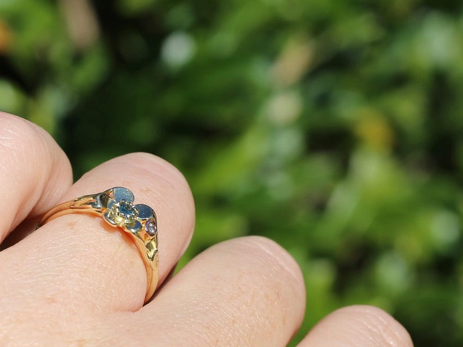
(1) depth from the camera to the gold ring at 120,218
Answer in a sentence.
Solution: From the viewpoint of this photo, the gold ring at 120,218 is 6.2 inches away.
